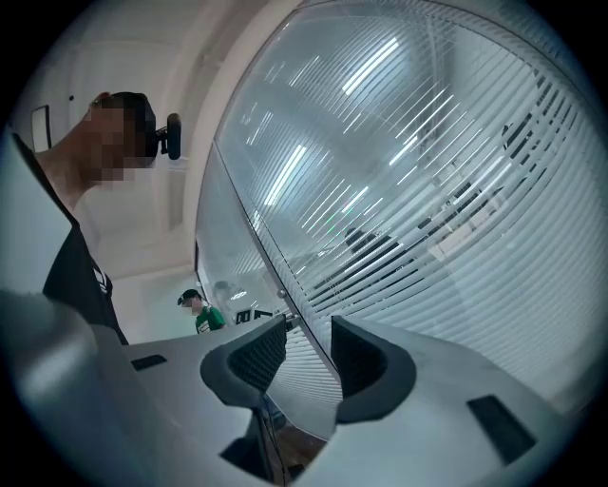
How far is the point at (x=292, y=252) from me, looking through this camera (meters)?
0.453 m

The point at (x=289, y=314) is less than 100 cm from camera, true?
Yep

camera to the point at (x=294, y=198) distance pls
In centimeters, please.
41.8 cm

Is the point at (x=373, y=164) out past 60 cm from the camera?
Nope

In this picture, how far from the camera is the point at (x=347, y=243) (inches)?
13.4 in

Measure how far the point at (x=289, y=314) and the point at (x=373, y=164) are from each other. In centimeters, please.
51.1 cm

